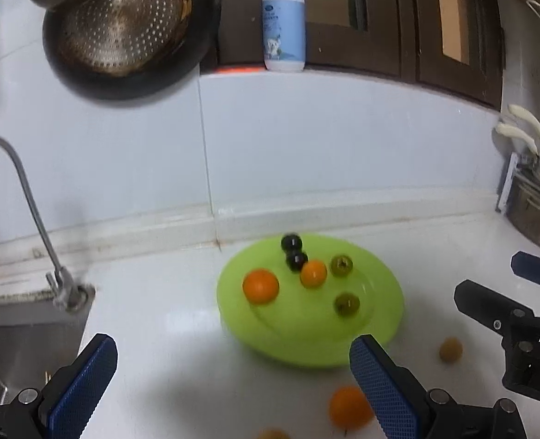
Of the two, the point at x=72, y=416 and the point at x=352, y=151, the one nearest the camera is the point at x=72, y=416.
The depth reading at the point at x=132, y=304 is 12.0 in.
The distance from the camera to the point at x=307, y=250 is 15.3 in.
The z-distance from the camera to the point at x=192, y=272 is 14.4 in.
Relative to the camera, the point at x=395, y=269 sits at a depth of 14.6 in.
